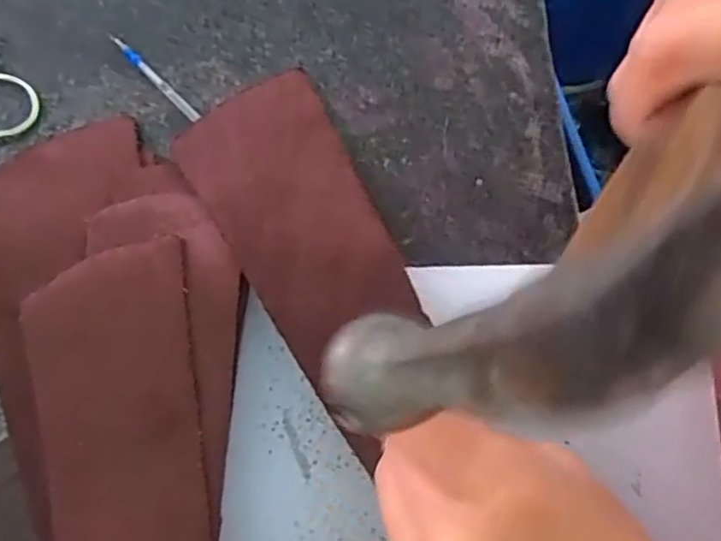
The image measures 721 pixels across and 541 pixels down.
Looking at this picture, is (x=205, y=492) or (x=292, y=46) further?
(x=292, y=46)

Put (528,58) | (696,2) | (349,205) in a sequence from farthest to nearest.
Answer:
(528,58) > (349,205) > (696,2)

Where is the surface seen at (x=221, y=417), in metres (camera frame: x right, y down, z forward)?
(-0.053, 0.057, 0.258)

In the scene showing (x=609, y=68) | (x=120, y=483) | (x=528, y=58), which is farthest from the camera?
(x=609, y=68)

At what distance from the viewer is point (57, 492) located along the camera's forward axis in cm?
24.9

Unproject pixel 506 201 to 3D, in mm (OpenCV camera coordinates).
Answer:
(65, -31, 298)

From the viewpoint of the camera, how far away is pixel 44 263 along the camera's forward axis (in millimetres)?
279

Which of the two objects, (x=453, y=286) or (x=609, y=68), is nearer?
(x=453, y=286)

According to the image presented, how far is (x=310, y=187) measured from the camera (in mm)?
280

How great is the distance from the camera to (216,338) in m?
0.26

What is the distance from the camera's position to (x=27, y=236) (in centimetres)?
28.5

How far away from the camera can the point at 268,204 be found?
10.81 inches

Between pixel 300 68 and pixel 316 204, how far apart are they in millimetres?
76

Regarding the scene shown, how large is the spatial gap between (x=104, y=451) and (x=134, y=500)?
0.071 ft

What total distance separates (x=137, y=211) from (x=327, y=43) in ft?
0.39

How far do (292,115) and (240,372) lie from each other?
11.6 centimetres

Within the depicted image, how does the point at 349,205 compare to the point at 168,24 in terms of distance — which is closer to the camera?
the point at 349,205

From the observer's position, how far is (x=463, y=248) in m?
0.29

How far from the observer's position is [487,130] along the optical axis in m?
0.30

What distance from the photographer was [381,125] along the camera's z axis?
30.5cm

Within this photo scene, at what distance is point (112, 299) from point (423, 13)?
0.627 feet

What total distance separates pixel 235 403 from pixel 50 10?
0.684ft

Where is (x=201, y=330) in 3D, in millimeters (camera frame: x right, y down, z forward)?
(-62, 24, 263)
